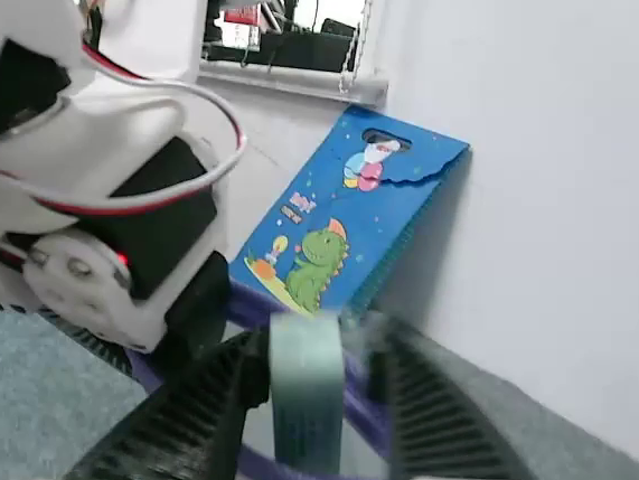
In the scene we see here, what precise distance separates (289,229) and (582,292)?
1.041 ft

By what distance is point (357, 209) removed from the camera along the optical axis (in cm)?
55.3

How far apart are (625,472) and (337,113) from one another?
1.677ft

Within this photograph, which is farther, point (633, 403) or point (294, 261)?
point (294, 261)

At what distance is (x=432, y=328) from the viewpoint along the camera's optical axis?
1.861ft

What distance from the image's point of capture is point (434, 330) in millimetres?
566

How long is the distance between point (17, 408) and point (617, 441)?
1.570 ft

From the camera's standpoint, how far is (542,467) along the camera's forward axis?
1.281 ft

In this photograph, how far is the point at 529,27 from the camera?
0.47 m

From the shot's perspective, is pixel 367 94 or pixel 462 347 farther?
pixel 367 94

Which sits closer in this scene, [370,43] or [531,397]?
[531,397]

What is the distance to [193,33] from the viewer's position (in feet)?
0.47

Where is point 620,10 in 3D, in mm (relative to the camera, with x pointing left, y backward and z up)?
(-247, -415, 189)

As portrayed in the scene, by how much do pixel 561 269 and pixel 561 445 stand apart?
0.15m

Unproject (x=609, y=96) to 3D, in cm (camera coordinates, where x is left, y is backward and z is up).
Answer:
(-24.2, -42.4, 12.0)

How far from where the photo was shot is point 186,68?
0.471 ft

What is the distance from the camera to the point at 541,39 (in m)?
0.47
